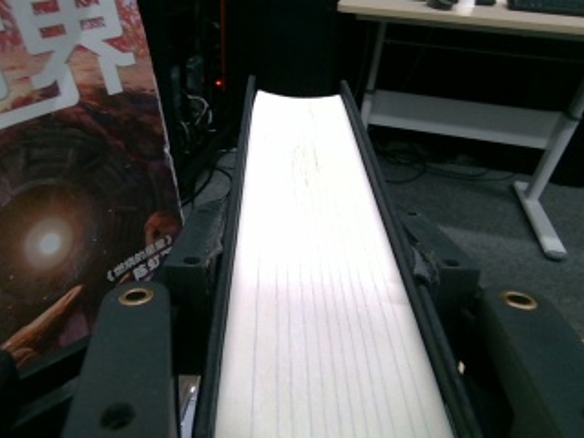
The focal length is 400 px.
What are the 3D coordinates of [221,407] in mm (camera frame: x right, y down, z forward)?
(-12, 32, 65)

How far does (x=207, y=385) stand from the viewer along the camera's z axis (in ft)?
0.218

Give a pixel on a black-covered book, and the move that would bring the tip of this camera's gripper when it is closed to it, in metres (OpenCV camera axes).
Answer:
(314, 274), offset (0.002, 0.004, -0.025)

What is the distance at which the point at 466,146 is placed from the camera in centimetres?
200.6

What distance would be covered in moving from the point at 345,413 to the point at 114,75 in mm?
149

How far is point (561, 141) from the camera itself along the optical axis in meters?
1.541

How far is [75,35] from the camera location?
13.8 centimetres

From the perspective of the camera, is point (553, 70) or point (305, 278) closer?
point (305, 278)

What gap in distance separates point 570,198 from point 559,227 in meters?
0.280

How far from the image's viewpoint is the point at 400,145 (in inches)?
82.90

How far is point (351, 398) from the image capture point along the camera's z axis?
0.068 metres

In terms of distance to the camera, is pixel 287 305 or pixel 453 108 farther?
pixel 453 108

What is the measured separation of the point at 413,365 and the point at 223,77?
1894 mm

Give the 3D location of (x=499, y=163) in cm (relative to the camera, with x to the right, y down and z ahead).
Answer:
(99.6, -26.9, 196.3)

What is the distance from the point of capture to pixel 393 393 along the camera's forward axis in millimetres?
69

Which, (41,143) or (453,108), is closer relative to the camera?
(41,143)

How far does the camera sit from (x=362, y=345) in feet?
0.247

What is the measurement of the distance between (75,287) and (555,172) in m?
2.103
